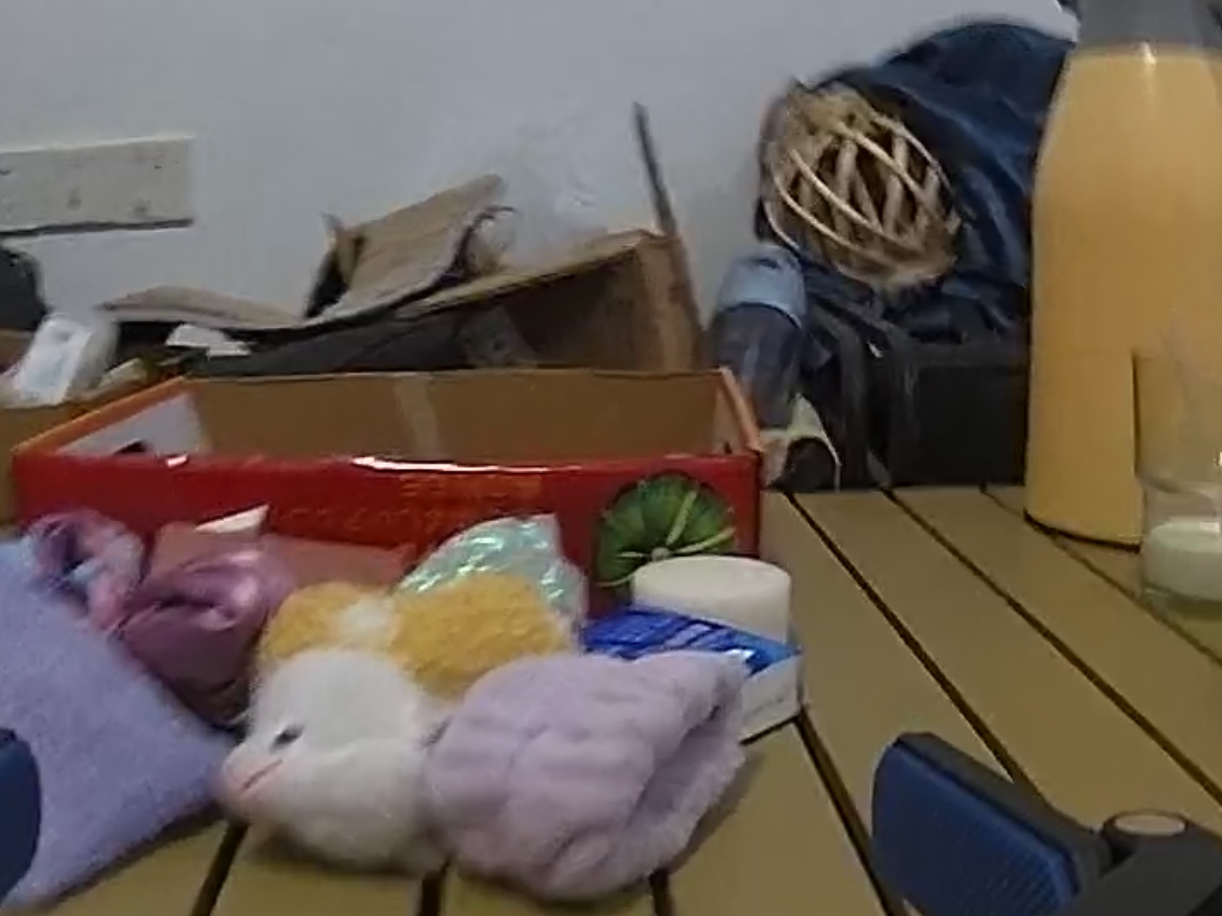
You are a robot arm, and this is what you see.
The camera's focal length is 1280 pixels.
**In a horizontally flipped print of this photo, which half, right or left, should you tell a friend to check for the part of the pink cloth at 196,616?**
right

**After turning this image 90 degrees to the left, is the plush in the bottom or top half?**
bottom

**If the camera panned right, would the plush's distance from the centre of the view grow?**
yes

